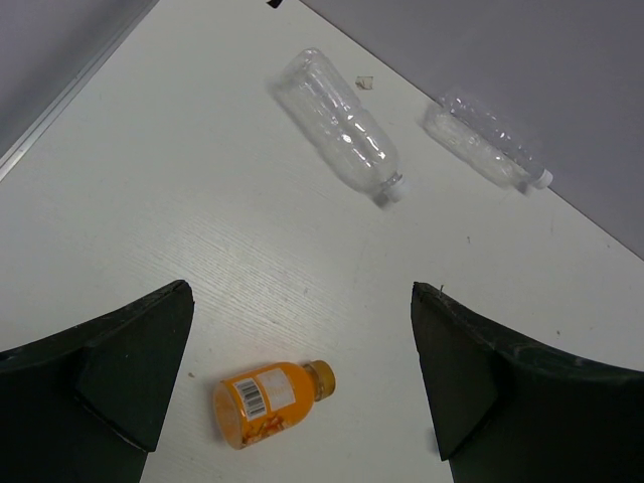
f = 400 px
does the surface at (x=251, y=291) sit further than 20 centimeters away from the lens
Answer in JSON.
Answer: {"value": true}
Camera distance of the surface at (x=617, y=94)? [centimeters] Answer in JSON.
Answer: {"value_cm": 46.8}
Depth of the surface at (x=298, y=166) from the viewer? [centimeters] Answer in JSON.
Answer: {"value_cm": 49.0}
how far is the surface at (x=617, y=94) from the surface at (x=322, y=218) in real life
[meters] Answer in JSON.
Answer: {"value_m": 0.383}
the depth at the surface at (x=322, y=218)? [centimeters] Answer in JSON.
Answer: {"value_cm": 48.8}
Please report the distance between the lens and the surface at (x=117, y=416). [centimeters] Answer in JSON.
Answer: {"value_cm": 9.4}
